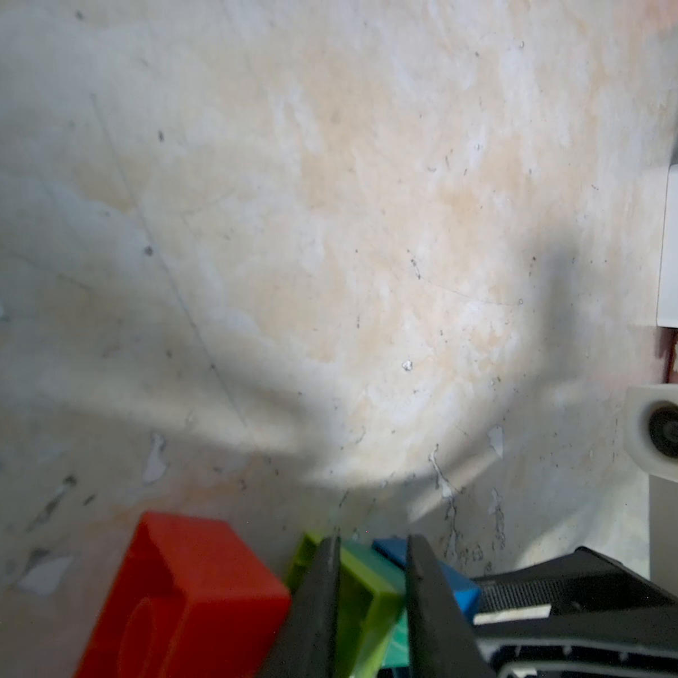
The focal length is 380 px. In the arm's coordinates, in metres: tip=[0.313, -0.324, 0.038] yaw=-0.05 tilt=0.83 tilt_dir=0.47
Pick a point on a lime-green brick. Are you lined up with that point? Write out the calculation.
Lime-green brick: pixel (360, 586)
Where the gripper would land, going straight down: (376, 555)
Offset right in the picture ≈ -0.009 m
Offset up in the picture ≈ 0.000 m
Picture right, in the arm's axes = (cos(yaw), sin(yaw)) = (cos(-0.05), sin(-0.05)) = (0.999, -0.050)
Picture up, in the arm's axes = (-sin(yaw), cos(yaw)) = (0.050, 0.999)
Move = offset right × picture right + offset up × picture up = -0.009 × (0.999, -0.050) + 0.000 × (0.050, 0.999) = (-0.009, 0.000) m
New position = tip + move = (0.313, -0.324) + (-0.009, 0.000) = (0.304, -0.324) m
Distance to move = √((-0.009)² + 0.000²) = 0.009 m
Lined up (within 0.02 m)? 0.009 < 0.02, so yes
